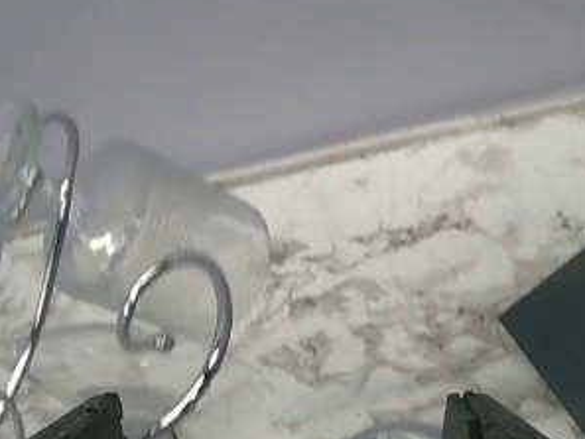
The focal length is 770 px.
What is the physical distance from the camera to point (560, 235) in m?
0.514

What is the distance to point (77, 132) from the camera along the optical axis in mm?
693

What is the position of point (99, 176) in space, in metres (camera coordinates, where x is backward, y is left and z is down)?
(-0.296, 0.072, -0.016)

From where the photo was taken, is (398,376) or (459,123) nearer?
(398,376)

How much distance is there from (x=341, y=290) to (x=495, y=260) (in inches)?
4.95

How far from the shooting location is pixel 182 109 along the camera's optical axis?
0.656 metres

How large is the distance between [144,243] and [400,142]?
364mm

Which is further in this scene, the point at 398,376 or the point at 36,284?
the point at 36,284

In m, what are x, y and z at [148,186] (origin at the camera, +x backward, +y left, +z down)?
(-0.303, 0.055, -0.012)

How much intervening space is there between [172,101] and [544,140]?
0.965ft

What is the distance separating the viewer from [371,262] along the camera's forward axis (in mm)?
594

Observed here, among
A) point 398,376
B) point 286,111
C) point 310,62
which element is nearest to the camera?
point 398,376

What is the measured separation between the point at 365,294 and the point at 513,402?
147mm

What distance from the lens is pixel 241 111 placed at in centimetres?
64.8

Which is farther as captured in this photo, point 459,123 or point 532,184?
point 459,123

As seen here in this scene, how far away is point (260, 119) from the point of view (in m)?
0.654

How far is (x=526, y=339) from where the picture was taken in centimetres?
45.1

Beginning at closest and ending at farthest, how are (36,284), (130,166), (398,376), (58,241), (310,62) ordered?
(58,241) < (130,166) < (398,376) < (310,62) < (36,284)

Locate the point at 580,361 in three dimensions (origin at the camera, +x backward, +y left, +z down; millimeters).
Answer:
(-428, -164, 80)

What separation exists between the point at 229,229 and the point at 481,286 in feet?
0.858

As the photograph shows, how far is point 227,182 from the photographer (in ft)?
2.388

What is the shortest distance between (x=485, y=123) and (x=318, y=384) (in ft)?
0.766

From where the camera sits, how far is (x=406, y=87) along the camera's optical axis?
1.928 feet
